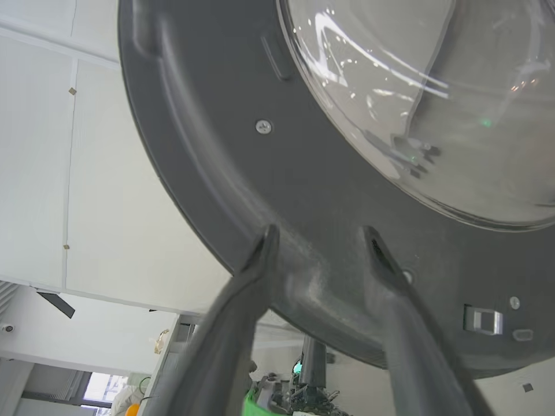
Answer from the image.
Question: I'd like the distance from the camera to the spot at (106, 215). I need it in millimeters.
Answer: 1121

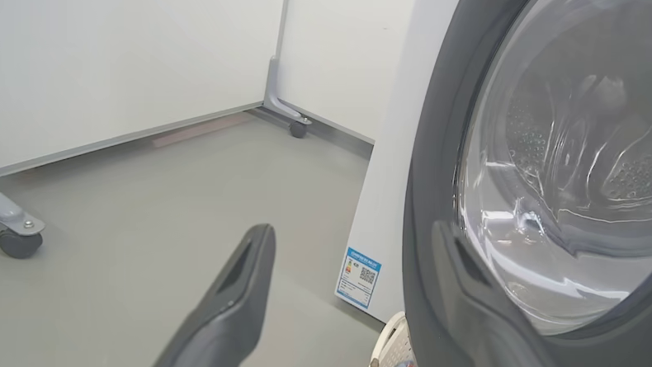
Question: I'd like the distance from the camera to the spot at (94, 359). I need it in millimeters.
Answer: 515

